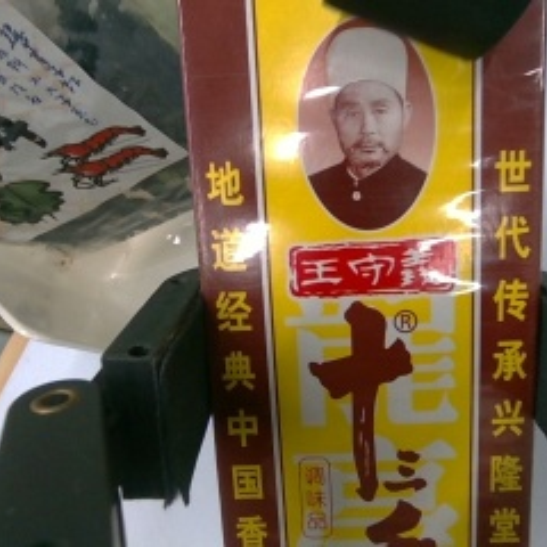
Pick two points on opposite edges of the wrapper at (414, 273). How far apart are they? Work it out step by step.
Physical span ≈ 5.1 cm
Edge pixels: (203, 273), (539, 273)
Span in pixels = 539 − 203 = 336 px
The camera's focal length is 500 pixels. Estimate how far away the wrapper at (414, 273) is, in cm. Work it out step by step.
Depth = focal length × physical span / span in pixels = 500 × 5.1 / 336 = 7.6 cm
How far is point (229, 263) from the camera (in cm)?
7.6
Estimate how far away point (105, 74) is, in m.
0.176
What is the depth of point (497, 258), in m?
0.075
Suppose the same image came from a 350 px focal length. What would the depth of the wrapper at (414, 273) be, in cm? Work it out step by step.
Depth = focal length × physical span / span in pixels = 350 × 5.1 / 336 = 5.3 cm
